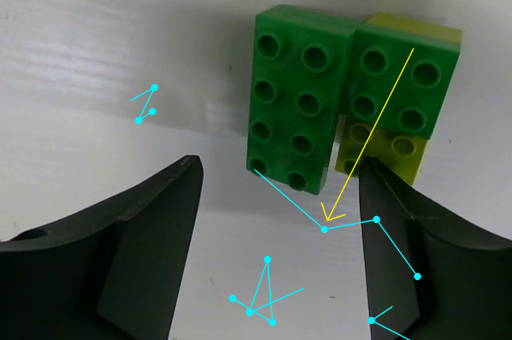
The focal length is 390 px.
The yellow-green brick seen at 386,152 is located 0.044 m from the end effector's fingertips.
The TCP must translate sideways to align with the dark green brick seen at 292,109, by 0.008 m to the right.
